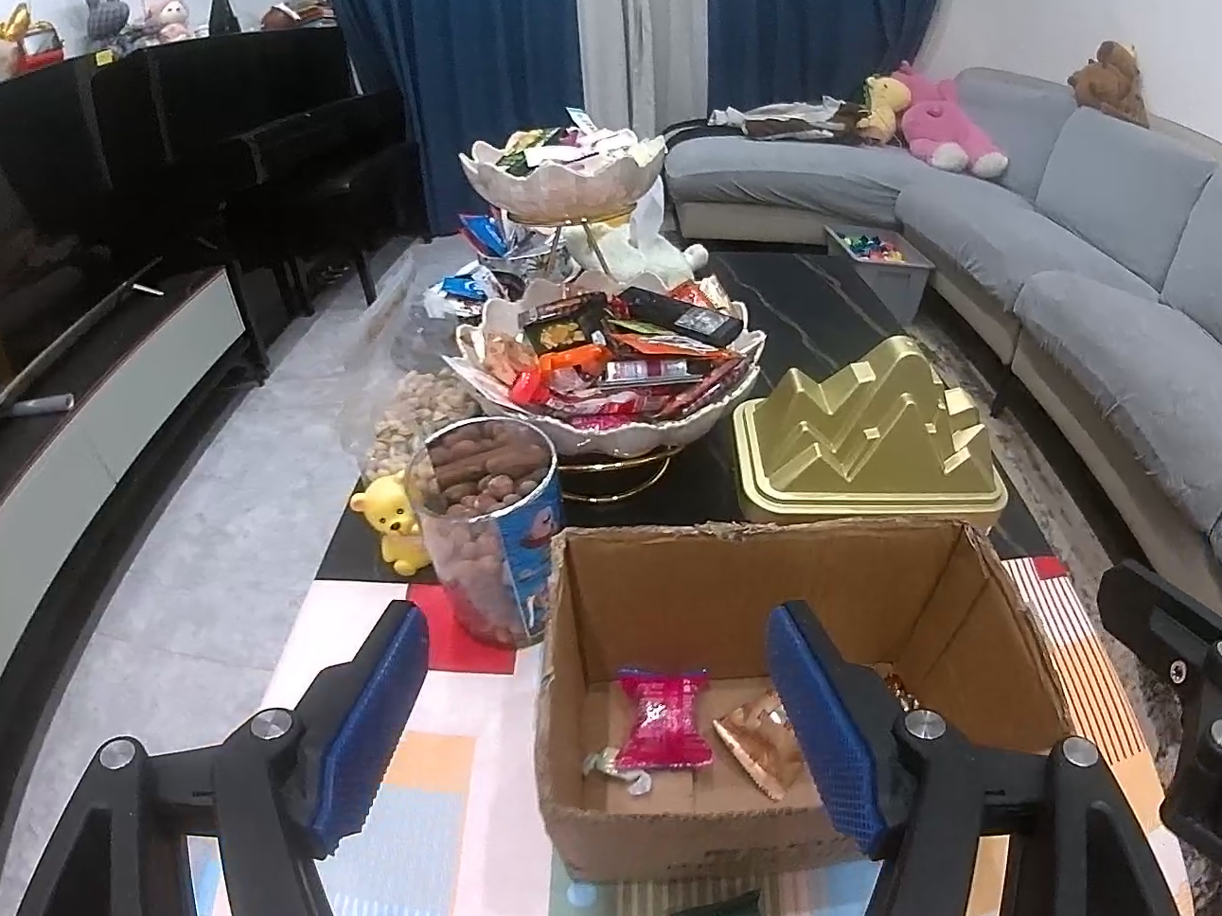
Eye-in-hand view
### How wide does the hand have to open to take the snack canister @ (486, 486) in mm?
Approximately 86 mm

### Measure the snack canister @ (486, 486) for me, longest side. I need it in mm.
Approximately 163 mm

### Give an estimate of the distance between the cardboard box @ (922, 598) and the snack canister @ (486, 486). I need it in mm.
Approximately 302 mm

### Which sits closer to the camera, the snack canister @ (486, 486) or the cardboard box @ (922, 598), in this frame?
The cardboard box

